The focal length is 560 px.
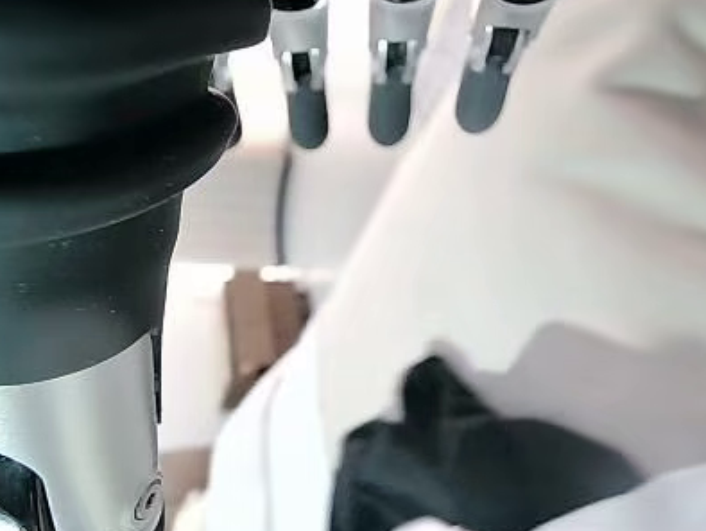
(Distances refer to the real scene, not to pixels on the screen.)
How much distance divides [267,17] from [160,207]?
0.093 ft

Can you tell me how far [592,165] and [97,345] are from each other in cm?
39.3

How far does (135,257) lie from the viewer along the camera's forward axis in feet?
0.221

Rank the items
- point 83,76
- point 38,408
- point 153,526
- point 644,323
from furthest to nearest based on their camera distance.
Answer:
point 644,323 → point 153,526 → point 38,408 → point 83,76

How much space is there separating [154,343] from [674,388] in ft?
1.059

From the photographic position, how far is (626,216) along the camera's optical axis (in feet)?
1.249

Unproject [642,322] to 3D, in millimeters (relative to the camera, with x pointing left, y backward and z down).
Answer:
(-170, -349, 34)

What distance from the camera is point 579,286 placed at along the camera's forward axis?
0.379m

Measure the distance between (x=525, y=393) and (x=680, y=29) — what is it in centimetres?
28.2

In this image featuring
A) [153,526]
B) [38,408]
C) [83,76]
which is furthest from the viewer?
[153,526]

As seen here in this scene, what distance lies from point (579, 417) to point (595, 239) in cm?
11.6

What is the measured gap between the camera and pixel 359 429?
1.498ft

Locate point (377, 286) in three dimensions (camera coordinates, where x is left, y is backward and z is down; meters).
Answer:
(-0.024, -0.576, 0.022)

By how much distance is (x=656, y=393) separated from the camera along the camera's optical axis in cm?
32.8

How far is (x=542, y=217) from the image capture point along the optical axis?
0.414m

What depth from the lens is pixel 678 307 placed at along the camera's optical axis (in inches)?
13.52

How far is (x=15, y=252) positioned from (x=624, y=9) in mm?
495

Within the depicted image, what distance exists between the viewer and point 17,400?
73 mm

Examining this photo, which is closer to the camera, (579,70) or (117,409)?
(117,409)

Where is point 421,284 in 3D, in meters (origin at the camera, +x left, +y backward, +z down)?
(-0.060, -0.503, 0.017)

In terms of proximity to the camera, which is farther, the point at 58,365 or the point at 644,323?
the point at 644,323

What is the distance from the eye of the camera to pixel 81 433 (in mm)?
82

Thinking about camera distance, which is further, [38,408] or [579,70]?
[579,70]
